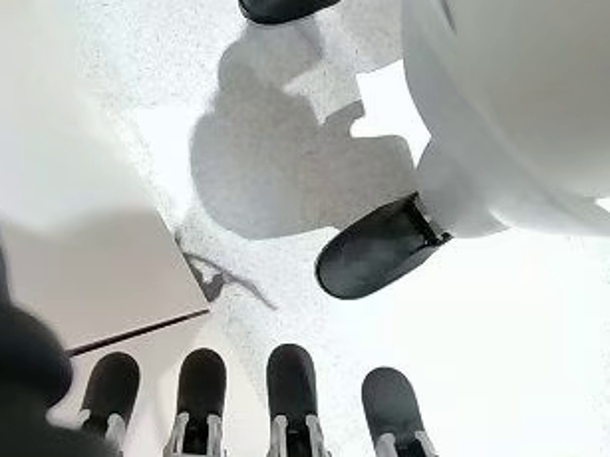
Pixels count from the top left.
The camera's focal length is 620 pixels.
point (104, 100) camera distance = 61 cm
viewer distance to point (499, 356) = 58 cm
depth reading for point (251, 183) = 60 cm
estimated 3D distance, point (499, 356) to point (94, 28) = 50 cm
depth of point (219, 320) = 59 cm
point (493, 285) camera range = 59 cm
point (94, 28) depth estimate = 62 cm
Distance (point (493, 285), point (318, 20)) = 30 cm
